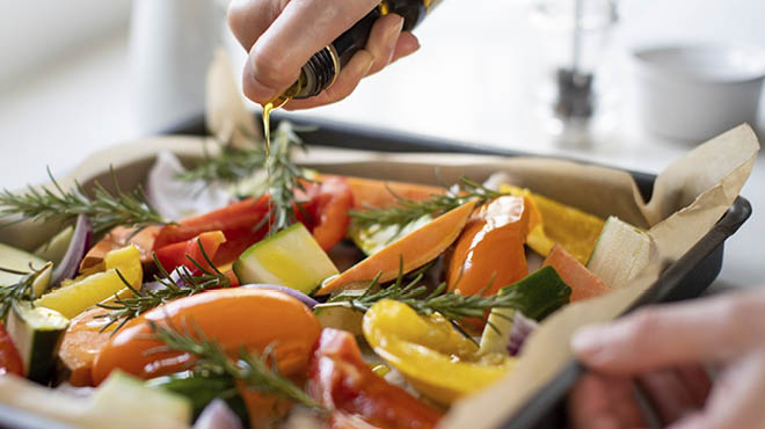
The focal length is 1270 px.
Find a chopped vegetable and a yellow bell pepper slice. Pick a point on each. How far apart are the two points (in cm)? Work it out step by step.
Chopped vegetable: at (218, 327), depth ≈ 51.5 cm
Yellow bell pepper slice: at (430, 353), depth ≈ 51.0 cm
Offset in the image plane ≈ 8.6 cm
Depth offset = 51.5 − 51.0 = 0.5 cm
Straight-line distance = √(offset in the image plane² + depth offset²) = √(8.6² + 0.5²) = 8.6 cm
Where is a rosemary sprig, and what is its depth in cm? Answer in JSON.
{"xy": [238, 368], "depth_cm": 50.1}
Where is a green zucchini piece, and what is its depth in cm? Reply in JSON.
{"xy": [285, 261], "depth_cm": 58.2}
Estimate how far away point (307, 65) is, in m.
0.58
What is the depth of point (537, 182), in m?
0.68
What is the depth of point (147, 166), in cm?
73.1
